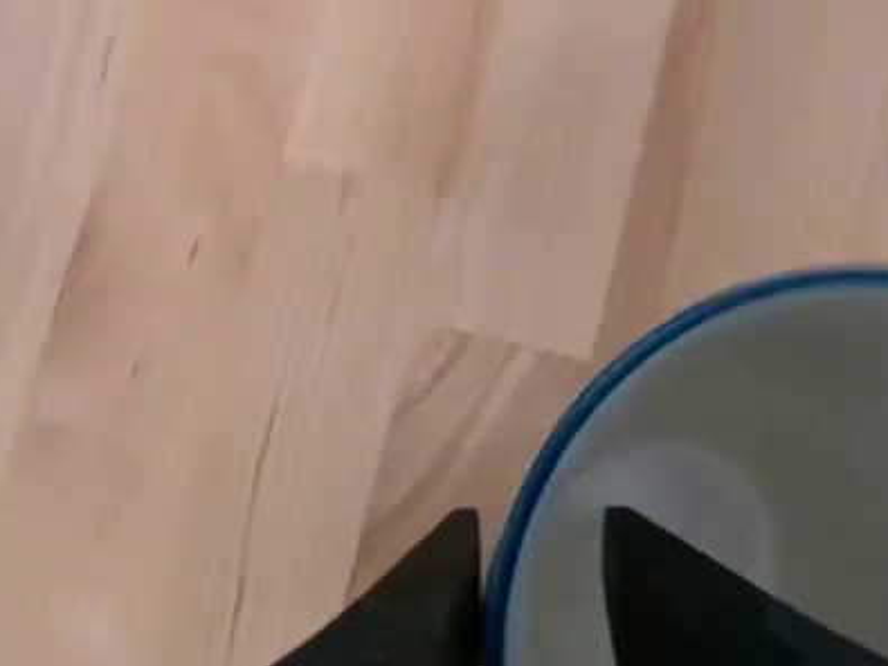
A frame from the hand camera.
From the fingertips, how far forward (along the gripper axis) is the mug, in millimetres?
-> 9 mm
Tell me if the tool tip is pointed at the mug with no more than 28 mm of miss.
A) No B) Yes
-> A) No
